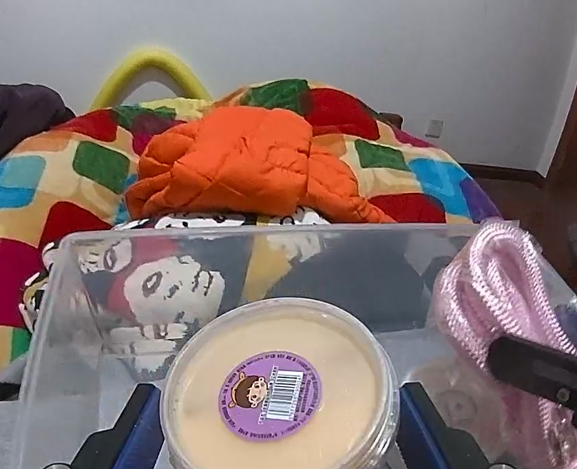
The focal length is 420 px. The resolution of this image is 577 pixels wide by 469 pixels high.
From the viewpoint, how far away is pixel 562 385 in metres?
0.111

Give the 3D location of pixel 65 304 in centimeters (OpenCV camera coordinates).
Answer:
(-9.6, 2.8, 16.2)

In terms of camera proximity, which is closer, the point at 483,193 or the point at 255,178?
the point at 255,178

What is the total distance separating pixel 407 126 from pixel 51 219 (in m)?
1.732

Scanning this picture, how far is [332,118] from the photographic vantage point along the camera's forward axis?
2.724 ft

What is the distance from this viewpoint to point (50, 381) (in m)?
0.130

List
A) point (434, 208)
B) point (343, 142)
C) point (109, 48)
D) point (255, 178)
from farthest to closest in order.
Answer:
1. point (109, 48)
2. point (343, 142)
3. point (434, 208)
4. point (255, 178)

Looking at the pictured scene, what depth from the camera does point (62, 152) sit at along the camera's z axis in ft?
2.167

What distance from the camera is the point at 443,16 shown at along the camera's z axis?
1631 millimetres

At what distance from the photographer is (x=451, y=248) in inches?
9.34

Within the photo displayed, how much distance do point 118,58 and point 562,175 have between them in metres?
2.330

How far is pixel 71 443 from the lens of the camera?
13.5cm

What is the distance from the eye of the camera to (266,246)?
0.208 m

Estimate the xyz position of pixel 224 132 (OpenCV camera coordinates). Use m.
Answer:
(-0.072, -0.117, 0.468)

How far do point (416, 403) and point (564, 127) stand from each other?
2.583 m

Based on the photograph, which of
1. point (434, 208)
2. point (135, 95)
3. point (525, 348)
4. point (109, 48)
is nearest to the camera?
point (525, 348)

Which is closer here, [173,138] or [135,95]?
[173,138]

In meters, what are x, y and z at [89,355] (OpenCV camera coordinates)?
(-0.098, 0.058, 0.185)

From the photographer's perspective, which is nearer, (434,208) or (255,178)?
(255,178)

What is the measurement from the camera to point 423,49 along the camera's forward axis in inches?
67.61

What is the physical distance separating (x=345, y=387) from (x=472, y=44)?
207.7 centimetres

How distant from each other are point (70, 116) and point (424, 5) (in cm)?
149.1

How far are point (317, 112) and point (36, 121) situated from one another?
1.846 ft
